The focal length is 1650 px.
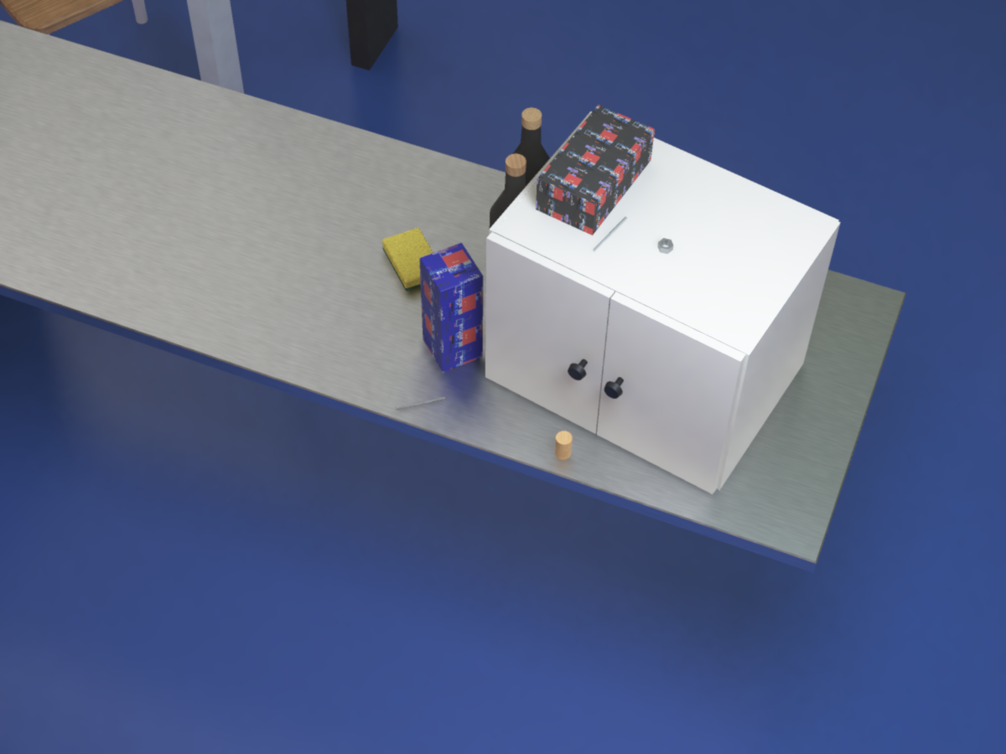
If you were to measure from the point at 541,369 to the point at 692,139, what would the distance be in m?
1.566

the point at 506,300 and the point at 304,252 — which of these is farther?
the point at 304,252

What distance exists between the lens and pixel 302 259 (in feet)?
8.865

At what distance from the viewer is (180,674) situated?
3.029 metres

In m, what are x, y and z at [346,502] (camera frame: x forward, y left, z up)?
(3.257, 0.308, -0.247)

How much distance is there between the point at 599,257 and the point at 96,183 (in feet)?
3.231

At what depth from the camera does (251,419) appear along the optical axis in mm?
3374

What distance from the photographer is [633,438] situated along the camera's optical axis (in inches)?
96.40

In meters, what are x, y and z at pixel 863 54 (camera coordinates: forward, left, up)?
(4.052, -0.885, 0.790)

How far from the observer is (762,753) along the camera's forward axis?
2.951 metres

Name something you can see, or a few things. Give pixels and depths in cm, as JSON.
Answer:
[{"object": "cylinder", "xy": [563, 445], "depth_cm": 244.2}, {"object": "nut", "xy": [664, 249], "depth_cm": 227.8}]

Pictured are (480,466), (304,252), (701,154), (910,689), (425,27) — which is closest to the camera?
(304,252)

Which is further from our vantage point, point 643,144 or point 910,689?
point 910,689

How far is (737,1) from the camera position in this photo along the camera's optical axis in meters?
4.164

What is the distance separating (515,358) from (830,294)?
557 millimetres

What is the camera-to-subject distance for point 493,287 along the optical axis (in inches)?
93.54

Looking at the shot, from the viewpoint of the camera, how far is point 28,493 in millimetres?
3260

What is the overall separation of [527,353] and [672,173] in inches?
13.29
